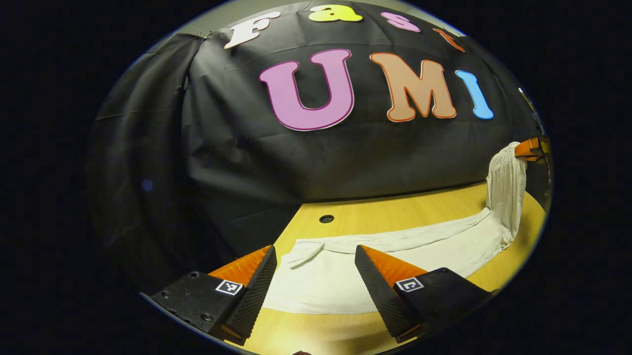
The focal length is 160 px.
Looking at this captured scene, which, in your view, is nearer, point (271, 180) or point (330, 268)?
point (330, 268)

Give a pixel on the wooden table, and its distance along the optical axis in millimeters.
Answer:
[395, 212], 478 millimeters

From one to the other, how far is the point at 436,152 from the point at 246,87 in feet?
2.414

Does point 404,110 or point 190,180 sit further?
point 190,180

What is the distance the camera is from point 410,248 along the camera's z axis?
298 mm

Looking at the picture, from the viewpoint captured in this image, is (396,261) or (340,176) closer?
(396,261)

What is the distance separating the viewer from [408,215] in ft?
1.428

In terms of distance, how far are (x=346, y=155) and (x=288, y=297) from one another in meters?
0.489

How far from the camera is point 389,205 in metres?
0.530

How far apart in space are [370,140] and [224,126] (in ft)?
1.728

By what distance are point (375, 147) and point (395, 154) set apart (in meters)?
0.078

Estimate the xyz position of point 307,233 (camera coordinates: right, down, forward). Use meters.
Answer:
(-0.026, 0.190, 0.475)

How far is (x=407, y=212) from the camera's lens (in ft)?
1.487

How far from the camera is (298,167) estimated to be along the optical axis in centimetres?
56.5

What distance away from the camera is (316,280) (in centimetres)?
27.8

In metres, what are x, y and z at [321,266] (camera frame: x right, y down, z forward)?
(0.013, 0.229, 0.323)

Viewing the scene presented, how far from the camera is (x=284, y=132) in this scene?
1.648 ft

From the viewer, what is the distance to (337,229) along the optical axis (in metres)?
0.466
